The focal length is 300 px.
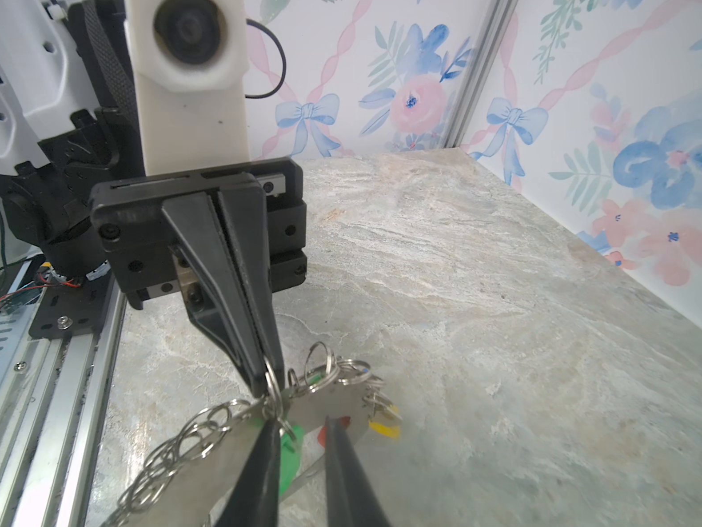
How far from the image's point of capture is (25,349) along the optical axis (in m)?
0.26

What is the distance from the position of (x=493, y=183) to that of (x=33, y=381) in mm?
786

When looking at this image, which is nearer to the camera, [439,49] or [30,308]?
[30,308]

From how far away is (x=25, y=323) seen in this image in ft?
0.91

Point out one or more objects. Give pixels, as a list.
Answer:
- keys [291,456]

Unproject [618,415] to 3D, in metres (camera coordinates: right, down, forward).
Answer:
(0.262, 0.142, 0.350)

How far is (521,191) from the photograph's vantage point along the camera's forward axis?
27.30 inches

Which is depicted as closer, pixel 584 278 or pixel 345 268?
pixel 345 268

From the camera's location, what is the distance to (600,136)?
56.4 centimetres

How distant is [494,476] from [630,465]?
0.13 meters

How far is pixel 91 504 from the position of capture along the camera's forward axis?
199mm

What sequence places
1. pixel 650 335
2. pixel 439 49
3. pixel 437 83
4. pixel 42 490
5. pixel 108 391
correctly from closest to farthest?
pixel 42 490, pixel 108 391, pixel 650 335, pixel 439 49, pixel 437 83

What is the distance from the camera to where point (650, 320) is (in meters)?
0.46

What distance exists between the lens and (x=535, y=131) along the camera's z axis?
0.66 metres

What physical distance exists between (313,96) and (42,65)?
1.702ft

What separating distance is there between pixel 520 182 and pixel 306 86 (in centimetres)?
48.3

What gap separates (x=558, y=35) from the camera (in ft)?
1.97

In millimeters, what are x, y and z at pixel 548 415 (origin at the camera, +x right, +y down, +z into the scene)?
(191, 141, 333)
